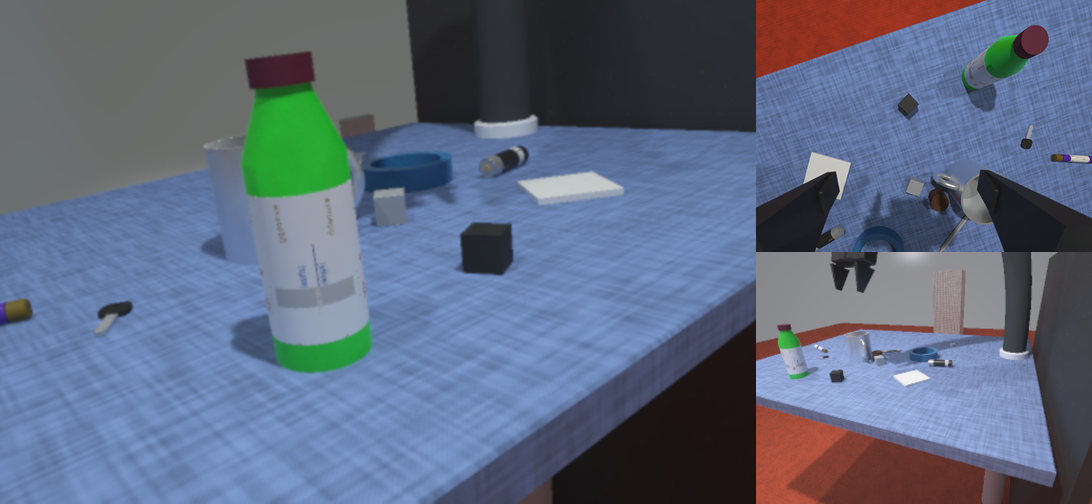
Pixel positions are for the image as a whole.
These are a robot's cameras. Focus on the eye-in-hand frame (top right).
For a straight-on approach to the mug, shift the end effector 12.7 cm to the right and 17.0 cm down.
To point right at the block located at [914, 185], I need to shift 1.2 cm to the right and 13.2 cm down.
As far as I can tell, the block located at [914, 185] is 31.8 cm from the camera.
To line the gripper up with the tile located at [828, 165], it needs to move 14.6 cm to the left.
Centering the tool tip on the bottle calls for a sideways translation of 11.7 cm to the right.
The lateral offset of the cube located at [908, 104] from the gripper fingertips is 0.2 cm to the right.
Measured sideways from the fingers, the position of the roll of tape is 5.1 cm to the left.
